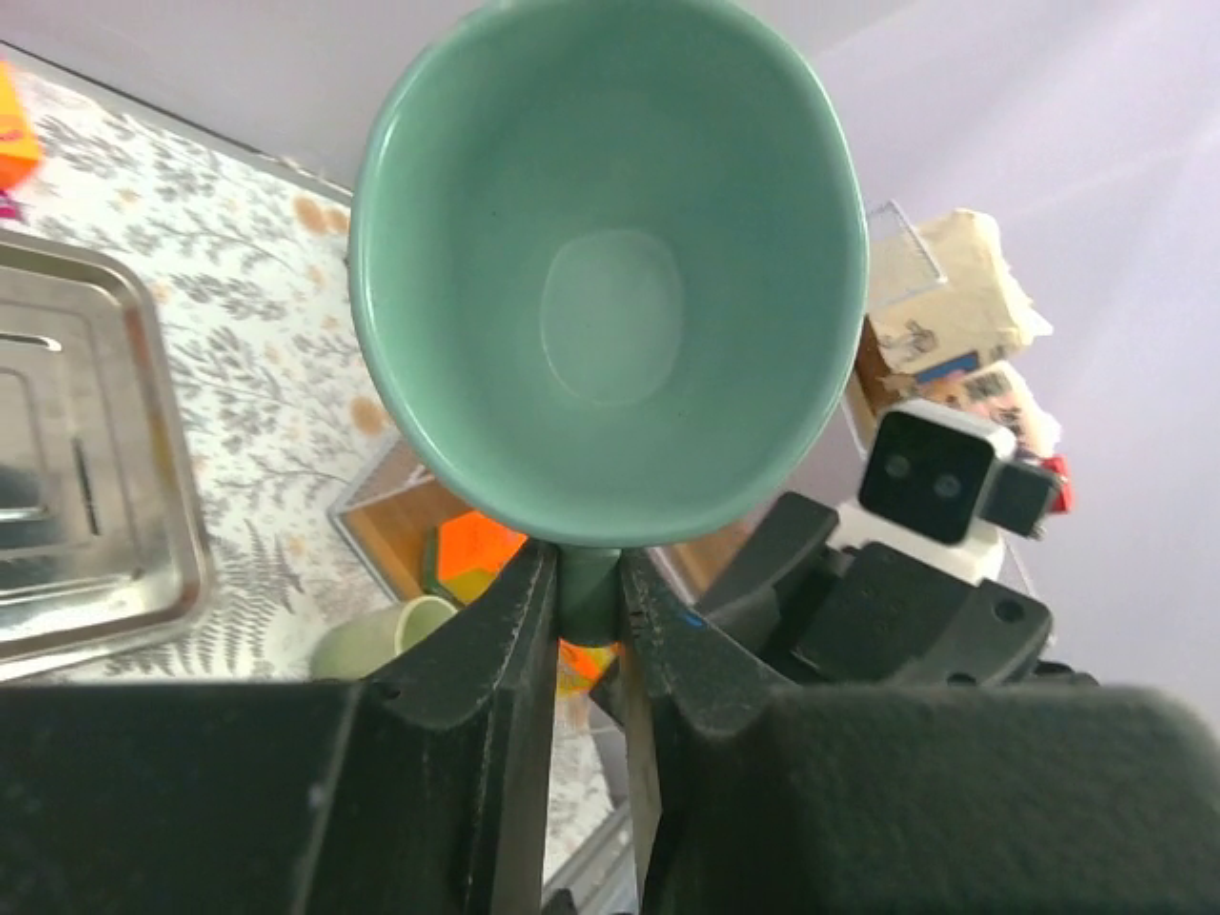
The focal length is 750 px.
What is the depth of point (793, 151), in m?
0.128
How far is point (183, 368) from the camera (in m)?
0.532
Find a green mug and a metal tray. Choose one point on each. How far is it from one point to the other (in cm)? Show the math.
Green mug: at (612, 252), depth ≈ 15.6 cm
Metal tray: at (103, 551), depth ≈ 44.1 cm
Offset in the image plane ≈ 31.2 cm
Depth offset = 44.1 - 15.6 = 28.5 cm
Straight-line distance = sqrt(offset in the image plane^2 + depth offset^2) = sqrt(31.2^2 + 28.5^2) = 42.3 cm
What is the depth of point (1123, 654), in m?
0.709
